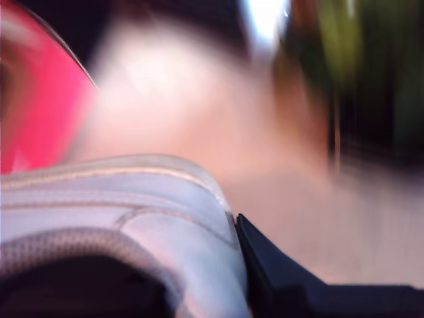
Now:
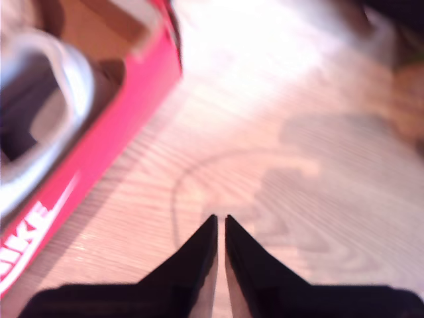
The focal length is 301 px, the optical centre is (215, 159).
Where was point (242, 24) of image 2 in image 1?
[167, 83]
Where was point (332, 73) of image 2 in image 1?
[235, 106]
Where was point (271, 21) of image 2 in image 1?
[187, 78]
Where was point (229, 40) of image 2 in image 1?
[159, 95]
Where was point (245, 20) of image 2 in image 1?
[169, 81]
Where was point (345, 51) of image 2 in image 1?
[243, 90]
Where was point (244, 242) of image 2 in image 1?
on the gripper
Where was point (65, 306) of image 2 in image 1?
on the gripper
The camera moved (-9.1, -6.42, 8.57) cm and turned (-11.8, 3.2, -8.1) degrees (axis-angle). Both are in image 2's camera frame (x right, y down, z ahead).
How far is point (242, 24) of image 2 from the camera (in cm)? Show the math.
In image 1: (167, 83)
Lens distortion: small
With the camera's turn undone = (167, 83) rotated by (11.8, -3.2, 8.1) degrees = (162, 3)
Parallax in x = 162 − 242 = -80 px
Pixels from centre = 162 − 215 = -53 px
Depth = (focal length × move right − pixels from centre × move ahead) ÷ parallax = (301 × (-9.1) − (-53) × 8.57) ÷ (-80) = (-2739.1 − (-454.21)) ÷ (-80) = -2284.89 ÷ (-80) = 28.6 cm
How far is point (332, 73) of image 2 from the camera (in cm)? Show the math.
In image 1: (235, 106)
Lens distortion: small
With the camera's turn undone = (235, 106) rotated by (11.8, -3.2, 8.1) degrees = (231, 42)
Parallax in x = 231 − 332 = -101 px
Pixels from centre = 231 − 215 = 16 px
Depth = (focal length × move right − pixels from centre × move ahead) ÷ parallax = (301 × (-9.1) − 16 × 8.57) ÷ (-101) = (-2739.1 − 137.12) ÷ (-101) = -2876.22 ÷ (-101) = 28.5 cm
